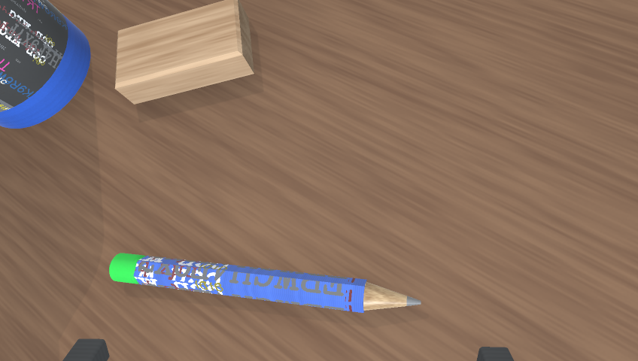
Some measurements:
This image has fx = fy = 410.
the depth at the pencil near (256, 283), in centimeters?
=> 14.1 cm
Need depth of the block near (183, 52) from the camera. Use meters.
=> 0.174 m
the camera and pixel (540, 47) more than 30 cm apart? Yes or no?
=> no
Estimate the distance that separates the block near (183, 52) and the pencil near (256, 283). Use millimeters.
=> 102 mm
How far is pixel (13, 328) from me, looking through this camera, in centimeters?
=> 16.5 cm
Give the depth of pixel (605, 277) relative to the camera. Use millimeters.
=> 128 mm
